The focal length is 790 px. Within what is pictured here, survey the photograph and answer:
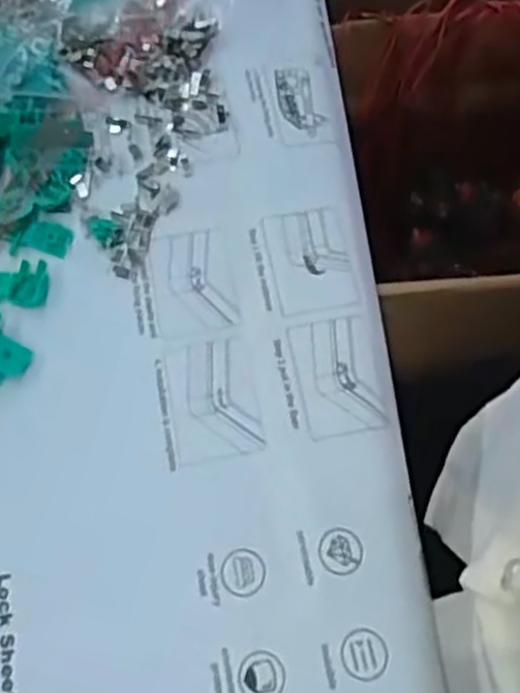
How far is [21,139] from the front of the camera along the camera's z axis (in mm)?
437

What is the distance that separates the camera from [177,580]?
1.238ft

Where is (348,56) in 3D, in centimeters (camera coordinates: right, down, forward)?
(8.1, -26.3, 69.6)

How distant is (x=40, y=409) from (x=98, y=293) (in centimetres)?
6.8

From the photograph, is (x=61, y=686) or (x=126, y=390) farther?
(x=126, y=390)

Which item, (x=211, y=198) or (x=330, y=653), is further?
(x=211, y=198)

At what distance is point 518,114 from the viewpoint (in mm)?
770

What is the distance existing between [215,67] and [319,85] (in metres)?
0.065

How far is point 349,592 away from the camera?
0.375m

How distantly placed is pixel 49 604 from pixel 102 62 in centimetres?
30.5

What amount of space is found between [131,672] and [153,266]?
195mm

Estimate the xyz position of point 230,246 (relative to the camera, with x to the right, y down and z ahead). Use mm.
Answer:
(-17, -55, 436)

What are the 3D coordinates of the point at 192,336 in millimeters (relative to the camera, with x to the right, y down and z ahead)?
(-35, -6, 417)

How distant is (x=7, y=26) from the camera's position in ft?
1.521

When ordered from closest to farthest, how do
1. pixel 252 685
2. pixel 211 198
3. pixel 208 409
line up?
pixel 252 685 → pixel 208 409 → pixel 211 198

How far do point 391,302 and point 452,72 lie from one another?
0.277 metres

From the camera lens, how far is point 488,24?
26.29 inches

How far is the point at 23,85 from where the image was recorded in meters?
0.442

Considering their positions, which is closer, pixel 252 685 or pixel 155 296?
pixel 252 685

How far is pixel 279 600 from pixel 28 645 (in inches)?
4.44

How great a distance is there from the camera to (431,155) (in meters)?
0.840

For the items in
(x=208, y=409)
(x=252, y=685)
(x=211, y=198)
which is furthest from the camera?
(x=211, y=198)

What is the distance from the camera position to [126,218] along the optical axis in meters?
0.438
